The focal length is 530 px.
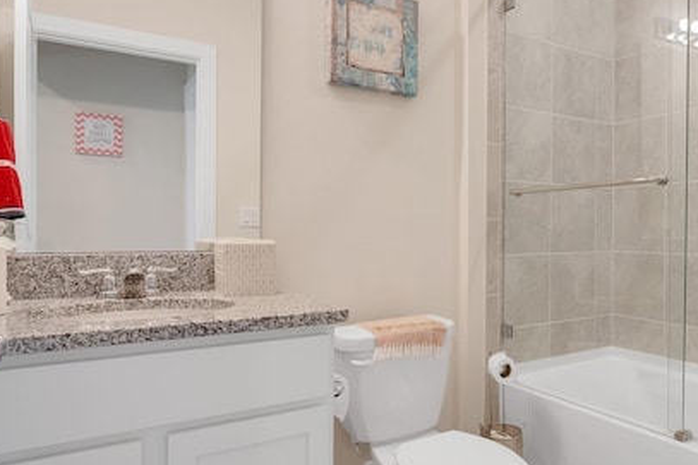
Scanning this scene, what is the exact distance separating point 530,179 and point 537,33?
61 cm

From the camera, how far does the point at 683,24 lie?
194 centimetres

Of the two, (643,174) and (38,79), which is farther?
(643,174)

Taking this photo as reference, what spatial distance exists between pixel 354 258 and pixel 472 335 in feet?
2.03

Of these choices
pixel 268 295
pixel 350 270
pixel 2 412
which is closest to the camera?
pixel 2 412

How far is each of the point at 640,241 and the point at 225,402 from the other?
1.71 metres

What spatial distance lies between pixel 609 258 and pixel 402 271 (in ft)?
3.00

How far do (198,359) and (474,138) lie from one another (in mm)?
1443

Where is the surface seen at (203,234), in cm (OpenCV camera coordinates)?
(-44, 1, 173)

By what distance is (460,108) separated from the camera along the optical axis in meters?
2.14

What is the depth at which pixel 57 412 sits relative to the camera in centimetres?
104

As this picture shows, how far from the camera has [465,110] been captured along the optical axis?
2.12 m

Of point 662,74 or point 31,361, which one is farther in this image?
point 662,74

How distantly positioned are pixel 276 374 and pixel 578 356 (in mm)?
1485

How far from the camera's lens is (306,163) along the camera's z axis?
1.86 metres

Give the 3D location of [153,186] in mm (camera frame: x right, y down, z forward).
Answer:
(-577, -138, 1691)

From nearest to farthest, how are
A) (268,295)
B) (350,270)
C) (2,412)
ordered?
(2,412) → (268,295) → (350,270)

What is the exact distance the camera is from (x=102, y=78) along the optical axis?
5.37ft

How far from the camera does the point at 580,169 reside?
2173 mm

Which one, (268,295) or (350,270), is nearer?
(268,295)

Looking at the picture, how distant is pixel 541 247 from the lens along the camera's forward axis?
7.13ft

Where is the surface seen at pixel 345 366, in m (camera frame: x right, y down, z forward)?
(0.00, 0.42, 1.66)

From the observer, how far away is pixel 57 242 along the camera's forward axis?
1590 mm
